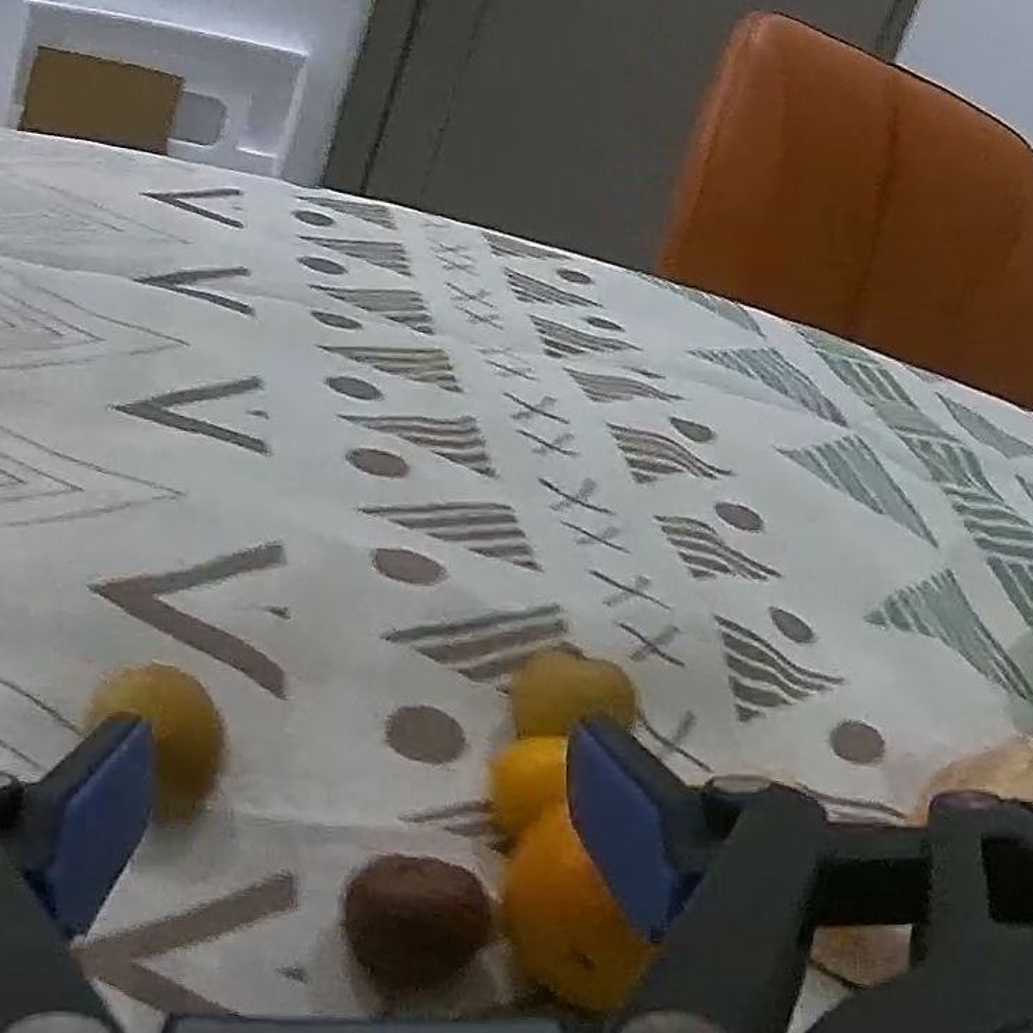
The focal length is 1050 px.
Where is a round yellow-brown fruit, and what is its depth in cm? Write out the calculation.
Location: (178, 718)
Edges: (115, 671), (212, 783)
Size in the image = √((212 − 115)² + (783 − 671)²) = 148 px
Real size ≈ 2.7 cm
Depth = focal length × real size / size in the image = 1050 × 2.7 / 148 = 19.2 cm
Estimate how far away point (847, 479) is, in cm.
38.8
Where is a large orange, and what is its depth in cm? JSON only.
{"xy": [570, 935], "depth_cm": 16.5}
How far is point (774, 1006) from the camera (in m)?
0.063
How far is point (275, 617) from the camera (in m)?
0.235
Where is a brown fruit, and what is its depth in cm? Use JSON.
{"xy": [413, 915], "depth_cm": 16.7}
